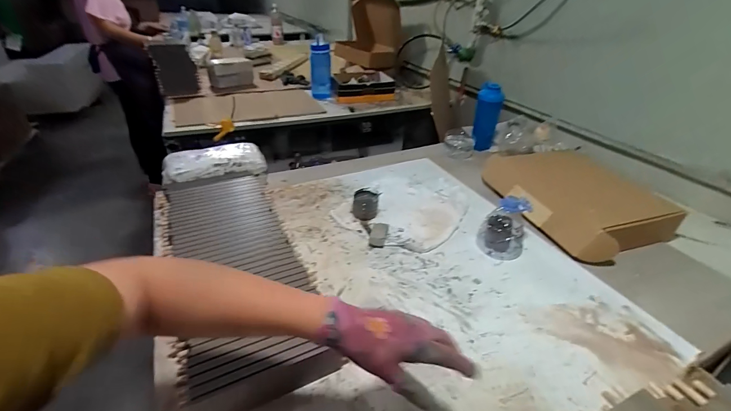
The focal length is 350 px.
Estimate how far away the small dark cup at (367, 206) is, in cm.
87.7
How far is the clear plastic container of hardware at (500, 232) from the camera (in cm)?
75.8
